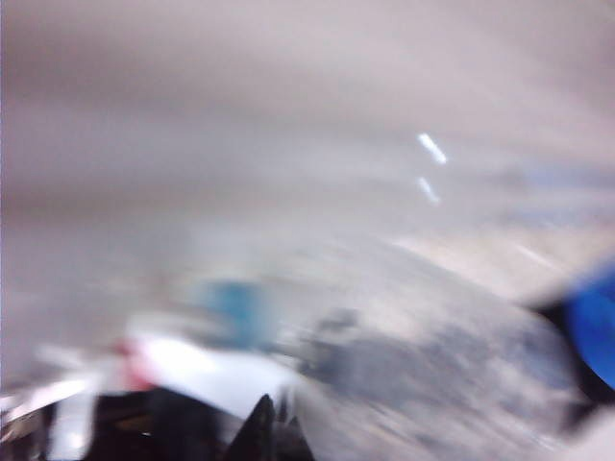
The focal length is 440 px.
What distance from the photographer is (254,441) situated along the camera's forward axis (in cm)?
8.1

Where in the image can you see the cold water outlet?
(236, 308)

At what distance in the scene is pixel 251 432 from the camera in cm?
8.3

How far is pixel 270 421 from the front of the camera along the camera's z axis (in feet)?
0.29
